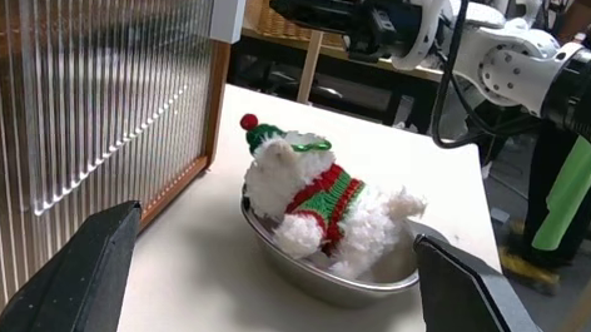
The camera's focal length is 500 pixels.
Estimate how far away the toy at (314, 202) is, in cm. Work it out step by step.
True size: about 12.6 cm
Endpoints: (252, 163), (390, 249)
Apparent size = sqrt((390 - 252)^2 + (249 - 163)^2) = 163 px
Distance from the camera = focal length * true size / apparent size = 500 * 12.6 / 163 = 38.7 cm
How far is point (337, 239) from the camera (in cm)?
37.3
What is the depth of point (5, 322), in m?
0.07
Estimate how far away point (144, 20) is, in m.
0.29
